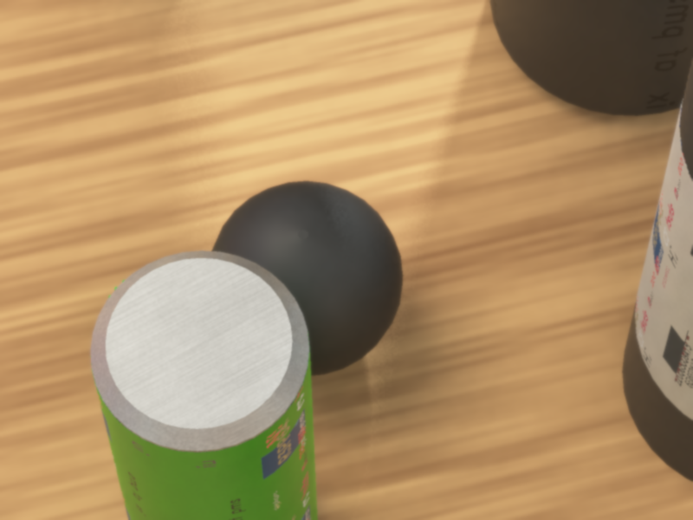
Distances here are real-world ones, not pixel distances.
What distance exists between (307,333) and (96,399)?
0.150 m

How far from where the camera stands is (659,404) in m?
0.705

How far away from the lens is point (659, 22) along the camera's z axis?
725mm

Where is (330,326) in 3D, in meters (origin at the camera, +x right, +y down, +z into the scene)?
(-0.004, 0.019, 0.702)

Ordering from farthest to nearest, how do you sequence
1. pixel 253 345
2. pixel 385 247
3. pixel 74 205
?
1. pixel 74 205
2. pixel 385 247
3. pixel 253 345

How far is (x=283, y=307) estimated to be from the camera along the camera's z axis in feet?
1.987

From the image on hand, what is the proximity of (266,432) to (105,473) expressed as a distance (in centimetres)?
14.4

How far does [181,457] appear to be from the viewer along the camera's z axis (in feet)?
1.962

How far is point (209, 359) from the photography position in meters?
0.600

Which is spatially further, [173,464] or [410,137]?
[410,137]

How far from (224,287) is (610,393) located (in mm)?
174

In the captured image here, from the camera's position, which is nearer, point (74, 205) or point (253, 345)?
point (253, 345)

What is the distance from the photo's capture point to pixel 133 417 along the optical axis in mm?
595

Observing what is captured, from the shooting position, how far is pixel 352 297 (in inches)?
27.63

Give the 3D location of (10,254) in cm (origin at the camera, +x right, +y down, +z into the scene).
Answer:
(-10.2, -0.2, 76.2)

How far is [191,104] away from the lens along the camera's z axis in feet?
2.573

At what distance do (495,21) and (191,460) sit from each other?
23.9cm
